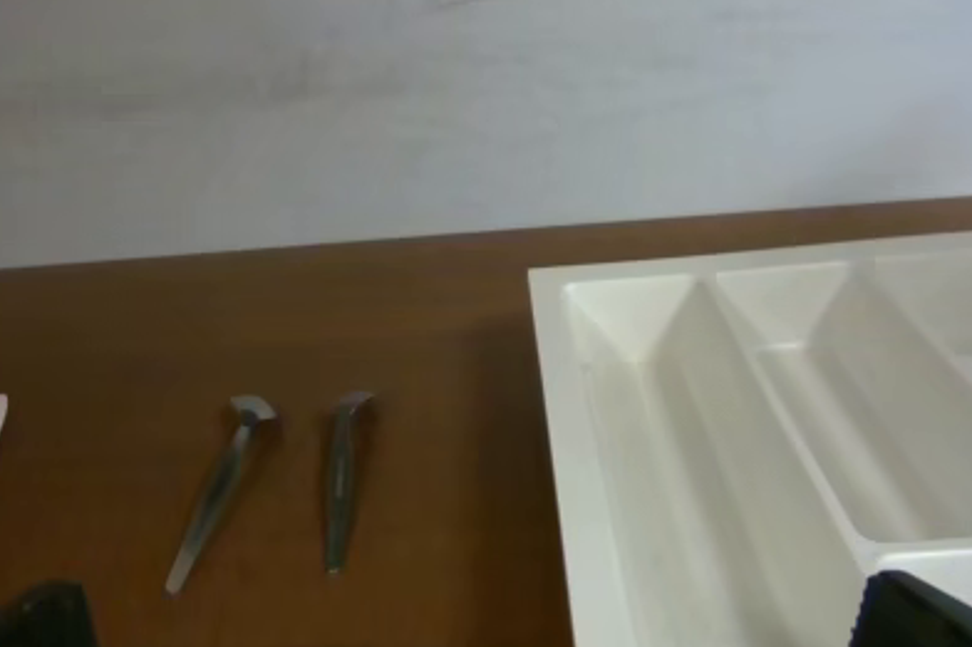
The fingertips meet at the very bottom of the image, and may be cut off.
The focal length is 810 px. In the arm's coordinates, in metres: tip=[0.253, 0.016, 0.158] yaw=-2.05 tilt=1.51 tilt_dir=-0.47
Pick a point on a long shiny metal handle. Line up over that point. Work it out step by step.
Long shiny metal handle: pixel (221, 482)
Going straight down, the gripper lands: below the image
Gap right in the image: about -0.141 m
Gap up in the image: about 0.234 m
Image right, in the arm's axes = (cos(yaw), sin(yaw)) = (cos(-2.05), sin(-2.05)) = (-0.461, -0.887)
Image up, in the arm's axes = (-sin(yaw), cos(yaw)) = (0.887, -0.461)
Move = gap right * image right + gap up * image up = -0.141 * (-0.461, -0.887) + 0.234 * (0.887, -0.461) = (0.273, 0.017) m
Target = tip + move = (0.253, 0.016) + (0.273, 0.017) = (0.526, 0.033) m
Length of the move = sqrt(0.273^2 + 0.017^2) = 0.274 m
Already lined up (within 0.02 m)? 0.274 >= 0.02, so no
